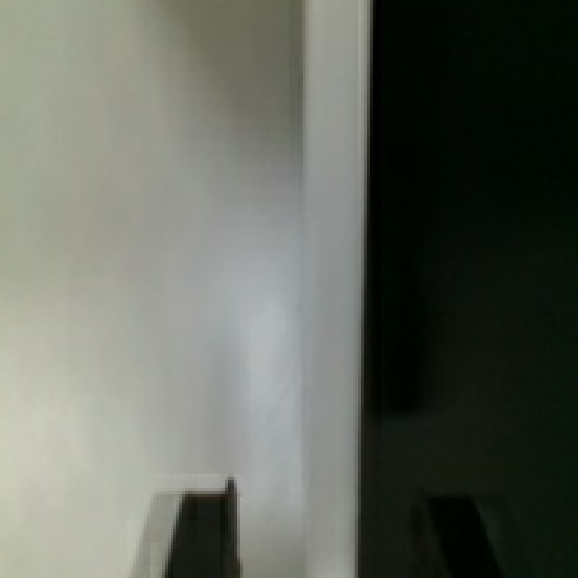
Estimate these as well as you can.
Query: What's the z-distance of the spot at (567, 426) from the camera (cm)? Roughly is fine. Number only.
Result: 10
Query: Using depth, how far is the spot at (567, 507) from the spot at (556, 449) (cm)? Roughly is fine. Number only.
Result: 1
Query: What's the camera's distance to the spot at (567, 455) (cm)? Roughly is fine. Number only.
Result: 11
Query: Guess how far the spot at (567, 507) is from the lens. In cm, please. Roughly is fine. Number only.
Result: 11
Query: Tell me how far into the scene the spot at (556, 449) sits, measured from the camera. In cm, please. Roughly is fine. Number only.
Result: 11
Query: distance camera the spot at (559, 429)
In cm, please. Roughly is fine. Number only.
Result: 10
